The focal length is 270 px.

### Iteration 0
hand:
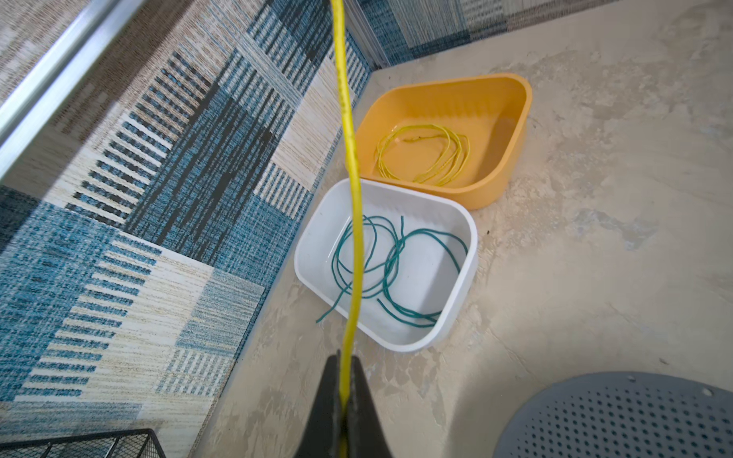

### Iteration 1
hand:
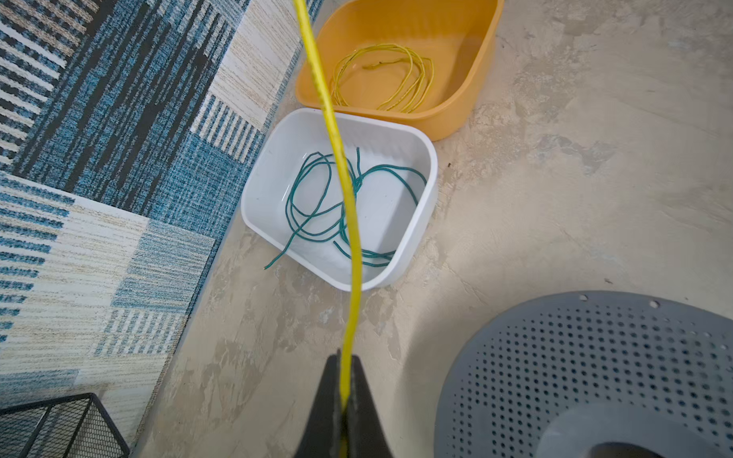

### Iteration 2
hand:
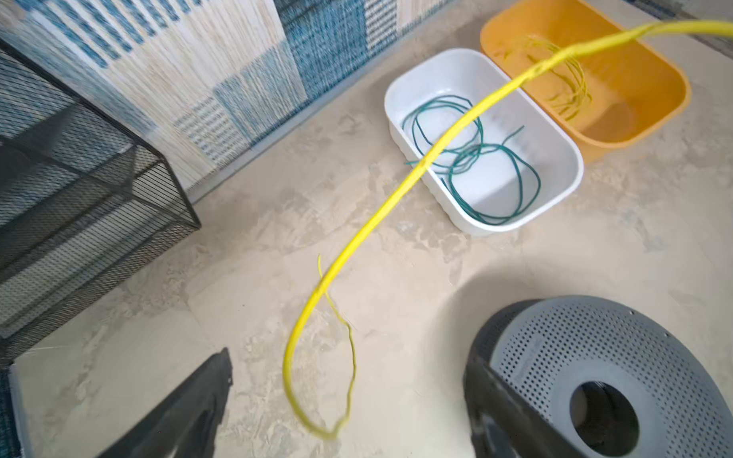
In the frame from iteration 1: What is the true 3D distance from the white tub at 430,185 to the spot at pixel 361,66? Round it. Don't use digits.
Twenty-seven centimetres

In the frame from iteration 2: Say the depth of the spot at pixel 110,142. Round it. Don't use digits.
Twenty-nine centimetres

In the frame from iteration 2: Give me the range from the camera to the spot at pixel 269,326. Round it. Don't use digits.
Thirty-six centimetres

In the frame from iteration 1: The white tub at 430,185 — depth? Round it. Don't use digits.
Twenty-four centimetres

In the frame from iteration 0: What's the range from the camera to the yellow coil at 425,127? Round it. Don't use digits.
Forty-three centimetres

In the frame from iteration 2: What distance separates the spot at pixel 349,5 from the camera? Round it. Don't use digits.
Forty centimetres

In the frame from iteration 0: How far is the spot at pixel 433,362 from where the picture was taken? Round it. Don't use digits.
Thirty-one centimetres

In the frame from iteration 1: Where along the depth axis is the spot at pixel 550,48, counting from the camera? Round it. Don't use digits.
Thirty centimetres

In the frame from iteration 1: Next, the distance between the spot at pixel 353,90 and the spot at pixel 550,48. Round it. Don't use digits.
Twenty-four centimetres

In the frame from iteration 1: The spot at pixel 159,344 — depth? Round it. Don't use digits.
Forty-three centimetres

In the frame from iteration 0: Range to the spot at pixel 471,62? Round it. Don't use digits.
Forty-seven centimetres

